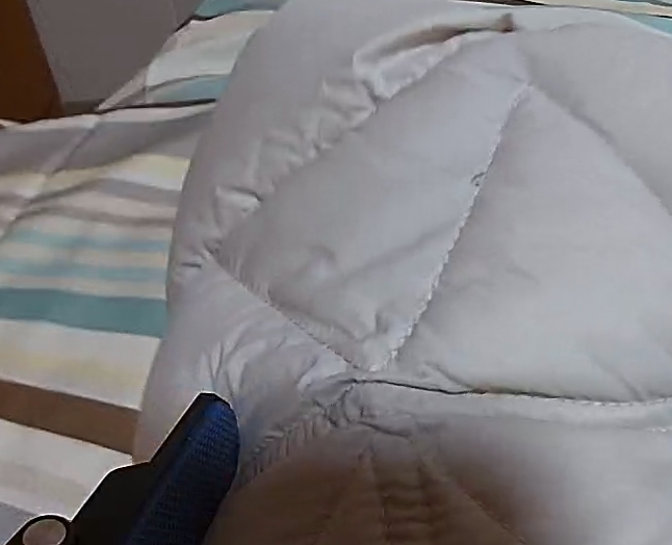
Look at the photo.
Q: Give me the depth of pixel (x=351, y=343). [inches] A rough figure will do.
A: 4 in
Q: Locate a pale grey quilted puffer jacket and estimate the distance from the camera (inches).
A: (x=514, y=243), 4 in
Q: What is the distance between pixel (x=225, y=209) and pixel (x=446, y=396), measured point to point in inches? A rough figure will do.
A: 3 in
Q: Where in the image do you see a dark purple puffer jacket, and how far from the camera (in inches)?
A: This photo doesn't show any dark purple puffer jacket.
